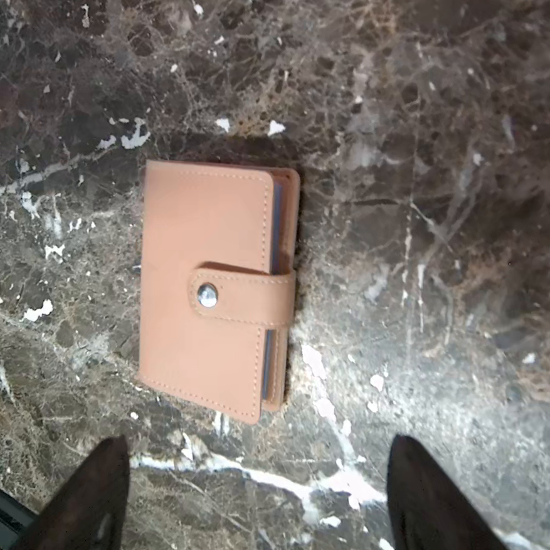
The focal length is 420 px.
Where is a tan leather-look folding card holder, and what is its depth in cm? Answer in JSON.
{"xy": [219, 214], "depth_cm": 18.5}
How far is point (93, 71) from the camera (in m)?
0.244
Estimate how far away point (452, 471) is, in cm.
16.6
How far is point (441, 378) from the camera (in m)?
0.166
